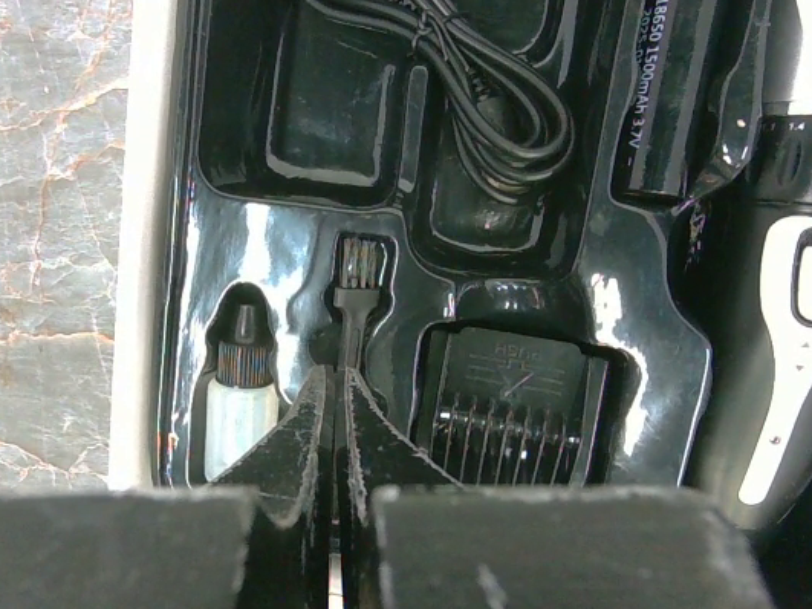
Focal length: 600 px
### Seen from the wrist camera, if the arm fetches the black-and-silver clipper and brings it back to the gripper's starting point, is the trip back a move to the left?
Yes

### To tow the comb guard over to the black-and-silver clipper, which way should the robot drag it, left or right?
Right

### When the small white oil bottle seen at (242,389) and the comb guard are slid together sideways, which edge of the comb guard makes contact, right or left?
Left

